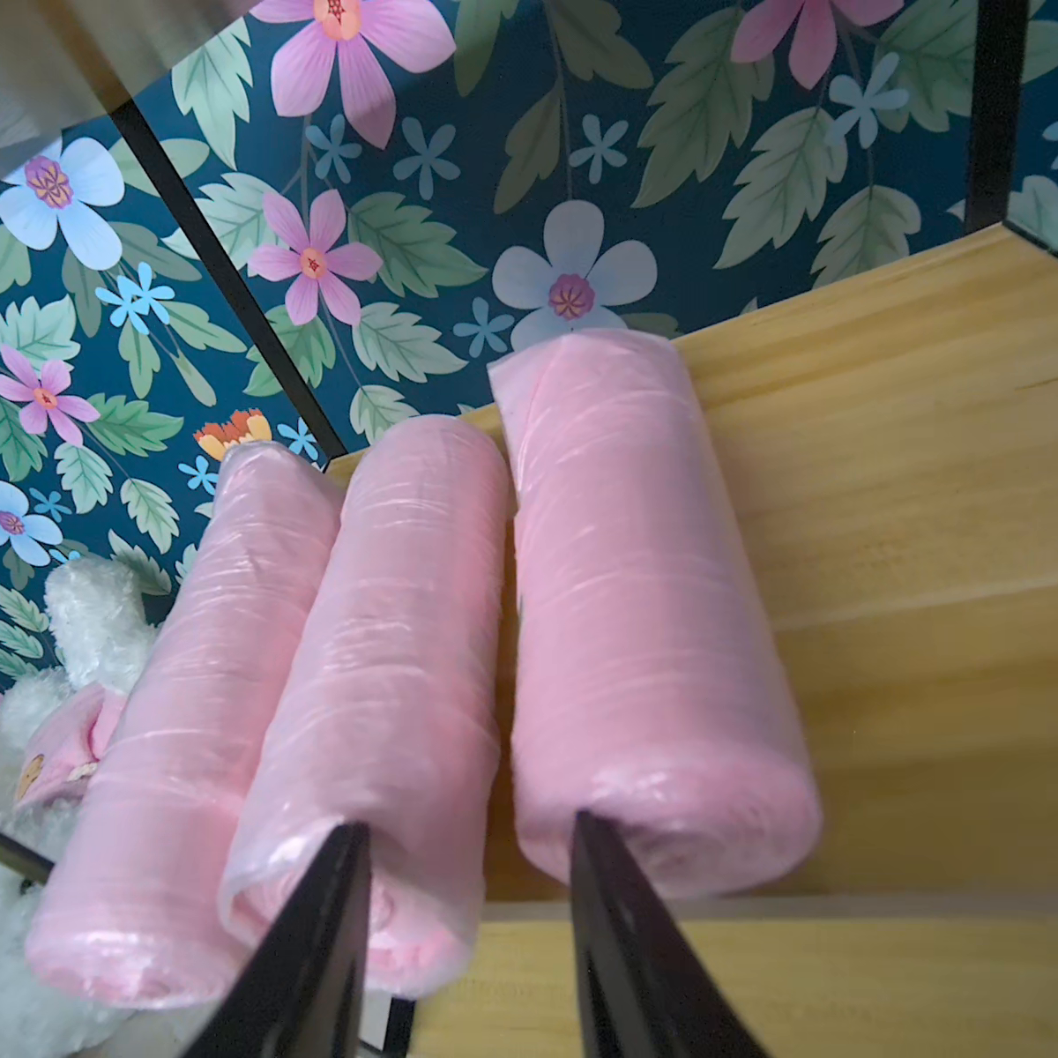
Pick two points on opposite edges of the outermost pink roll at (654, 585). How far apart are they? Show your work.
Actual size: about 12.7 cm
Opposite edges: (639, 333), (673, 897)
Size in the image = sqrt((673 - 639)^2 + (897 - 333)^2) = 565 px
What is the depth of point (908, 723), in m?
0.11
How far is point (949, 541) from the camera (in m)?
0.14
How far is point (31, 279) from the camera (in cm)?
37.1
